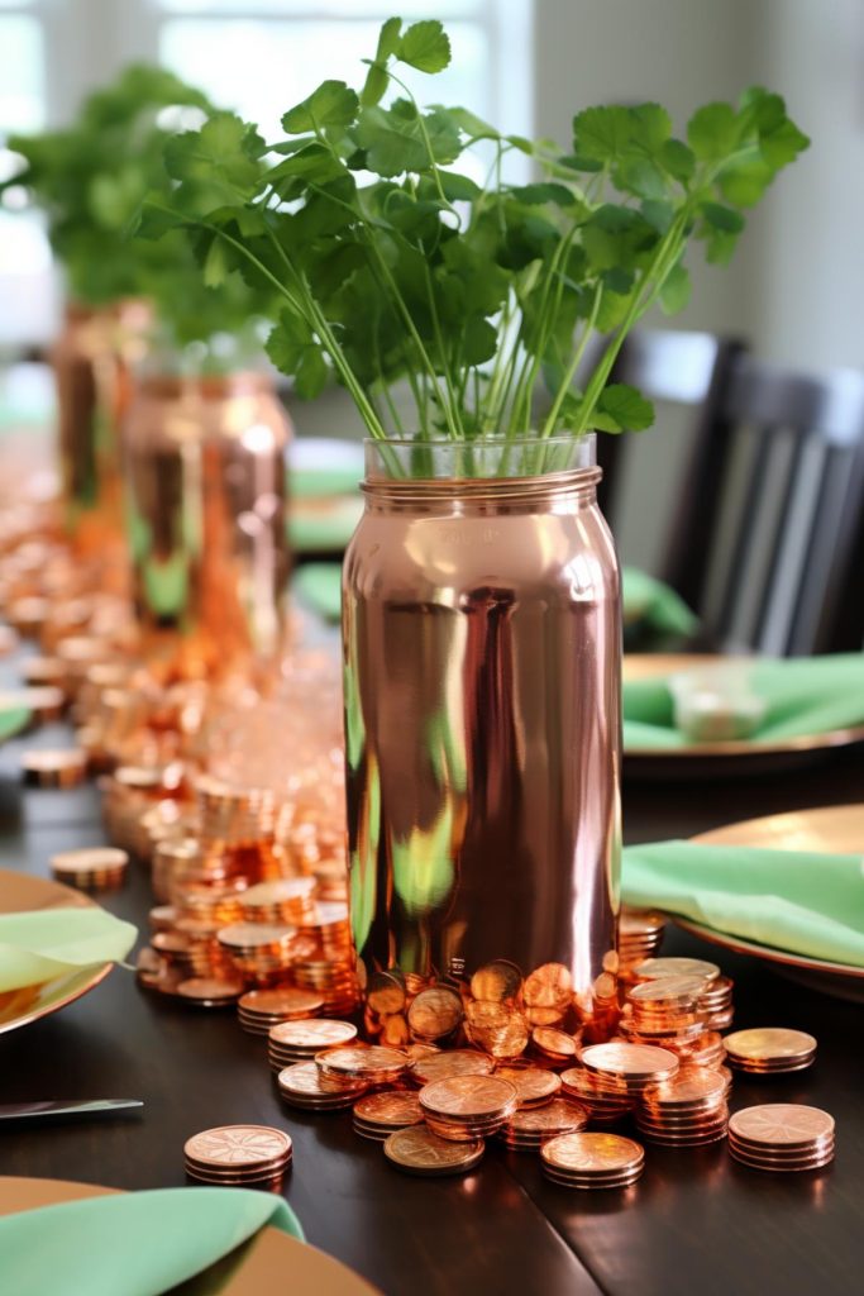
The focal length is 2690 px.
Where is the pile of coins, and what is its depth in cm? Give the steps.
Pixel: (239, 1156)
Edge pixels: (184, 1156), (290, 1156)
Apparent size = 290 − 184 = 106 px
True size ≈ 2.4 cm
Depth = focal length × true size ÷ apparent size = 2690 × 2.4 ÷ 106 = 60.9 cm
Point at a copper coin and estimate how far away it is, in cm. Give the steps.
Pixel: (781, 1125)
Edge pixels: (730, 1127), (833, 1124)
Apparent size = √((833 − 730)² + (1127 − 1124)²) = 103 px
True size ≈ 2.4 cm
Depth = focal length × true size ÷ apparent size = 2690 × 2.4 ÷ 103 = 62.7 cm
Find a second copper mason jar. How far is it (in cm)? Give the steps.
Pixel: (483, 716)
Edge pixels: (478, 447), (550, 1018)
Apparent size = √((550 − 478)² + (1018 − 447)²) = 576 px
True size ≈ 14.3 cm
Depth = focal length × true size ÷ apparent size = 2690 × 14.3 ÷ 576 = 66.8 cm
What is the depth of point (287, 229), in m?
0.68
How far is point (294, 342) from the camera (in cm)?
71.3
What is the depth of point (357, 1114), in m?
0.64
